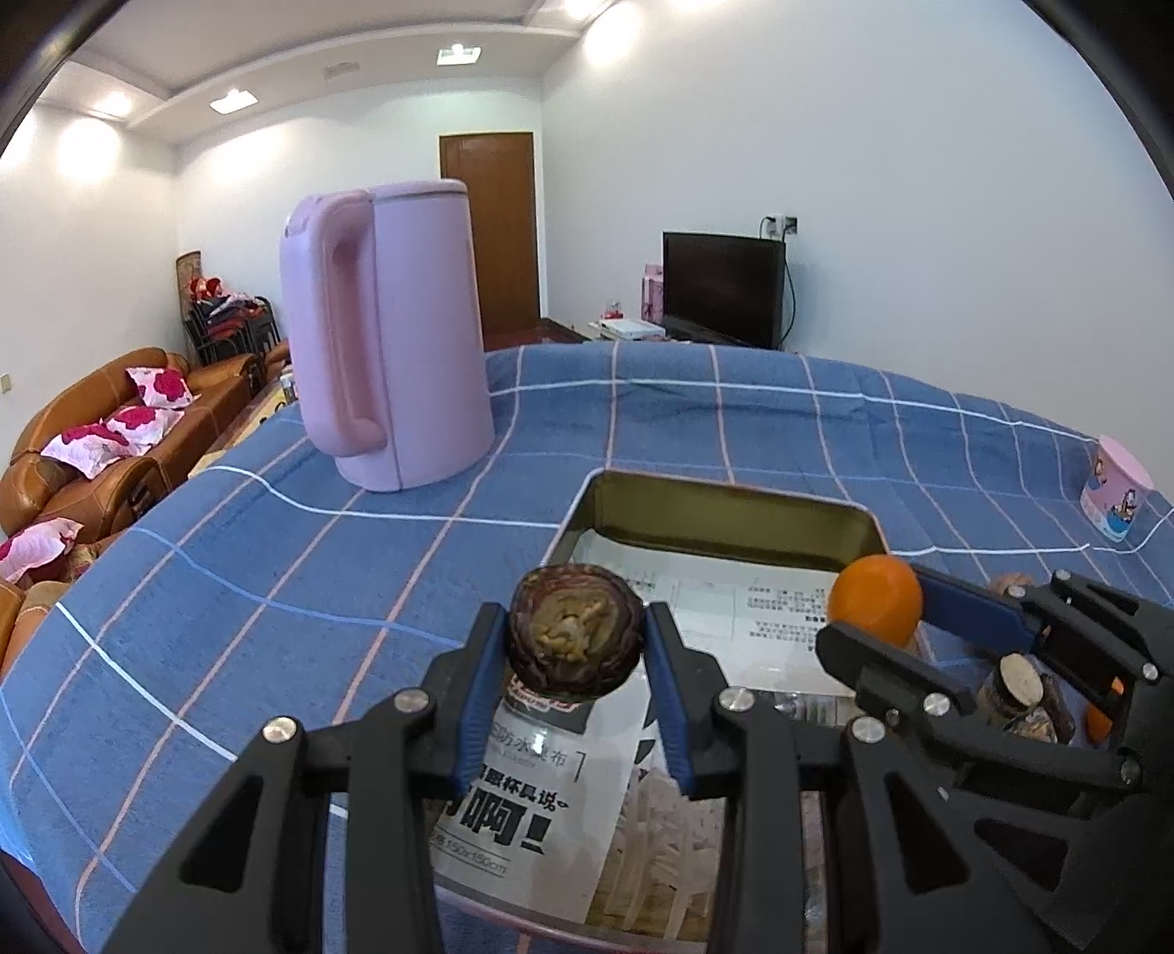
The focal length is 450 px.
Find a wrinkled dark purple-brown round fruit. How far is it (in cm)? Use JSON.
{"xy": [577, 621], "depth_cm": 10.3}
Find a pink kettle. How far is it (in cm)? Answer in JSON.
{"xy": [376, 266], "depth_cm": 22.5}
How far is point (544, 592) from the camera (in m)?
0.110
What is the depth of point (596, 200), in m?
2.648
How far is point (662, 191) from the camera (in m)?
1.945
